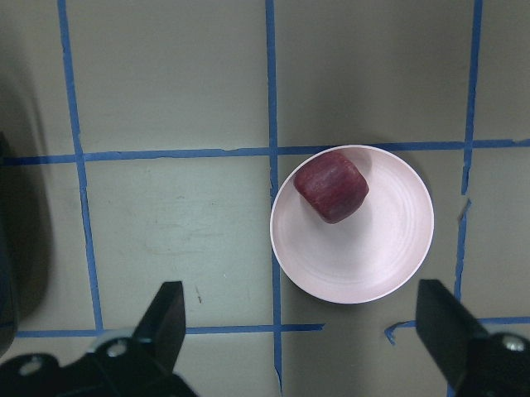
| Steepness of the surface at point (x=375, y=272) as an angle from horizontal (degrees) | 23 |
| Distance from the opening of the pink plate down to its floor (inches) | 0.9 |
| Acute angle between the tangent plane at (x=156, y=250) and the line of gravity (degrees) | 90 |
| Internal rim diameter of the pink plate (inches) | 7.3 |
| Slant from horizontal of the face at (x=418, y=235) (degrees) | 38 |
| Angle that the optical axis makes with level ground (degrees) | 79 |
